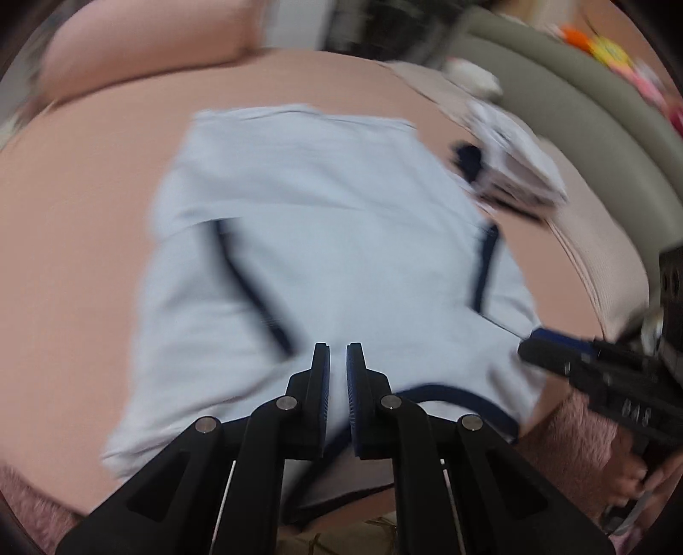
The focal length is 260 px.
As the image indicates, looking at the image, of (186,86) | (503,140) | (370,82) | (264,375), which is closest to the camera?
(264,375)

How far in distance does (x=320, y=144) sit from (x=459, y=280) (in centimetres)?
24.7

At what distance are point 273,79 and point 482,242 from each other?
0.587m

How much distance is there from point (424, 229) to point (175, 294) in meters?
0.237

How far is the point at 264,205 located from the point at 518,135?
1.205 ft

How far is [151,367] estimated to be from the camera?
13.7 centimetres

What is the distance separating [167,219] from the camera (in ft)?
0.676

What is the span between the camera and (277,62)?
2.004 ft

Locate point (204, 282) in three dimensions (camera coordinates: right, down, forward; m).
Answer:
(-0.096, -0.001, 0.177)

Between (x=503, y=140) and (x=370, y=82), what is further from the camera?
(x=370, y=82)

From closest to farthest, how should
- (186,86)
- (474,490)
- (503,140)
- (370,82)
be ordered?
(474,490)
(503,140)
(186,86)
(370,82)

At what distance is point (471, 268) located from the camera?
243mm

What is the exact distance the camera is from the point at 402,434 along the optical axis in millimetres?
62

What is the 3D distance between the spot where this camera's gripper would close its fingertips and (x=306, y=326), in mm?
51

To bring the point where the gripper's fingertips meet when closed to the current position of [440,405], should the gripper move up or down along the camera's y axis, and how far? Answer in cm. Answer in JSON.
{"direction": "down", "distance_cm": 5.0}

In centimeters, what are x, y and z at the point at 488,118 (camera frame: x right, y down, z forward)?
(22.5, -24.4, 28.5)

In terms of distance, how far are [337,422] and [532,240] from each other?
40.1 centimetres

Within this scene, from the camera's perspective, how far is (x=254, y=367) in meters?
0.154

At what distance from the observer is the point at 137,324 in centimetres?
15.2

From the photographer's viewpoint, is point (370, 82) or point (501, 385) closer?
point (501, 385)

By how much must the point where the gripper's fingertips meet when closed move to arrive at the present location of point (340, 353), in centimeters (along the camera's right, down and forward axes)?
(0.3, 1.1, 3.8)

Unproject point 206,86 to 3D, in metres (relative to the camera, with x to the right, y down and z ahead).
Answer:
(-0.288, -0.442, 0.414)

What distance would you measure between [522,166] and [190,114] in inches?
20.83

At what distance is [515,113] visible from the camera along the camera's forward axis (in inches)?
27.88

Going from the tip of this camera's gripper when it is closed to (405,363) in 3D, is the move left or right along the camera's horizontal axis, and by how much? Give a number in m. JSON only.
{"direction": "right", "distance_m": 0.049}

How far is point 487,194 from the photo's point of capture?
1.127ft

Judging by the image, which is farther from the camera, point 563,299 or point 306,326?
point 563,299
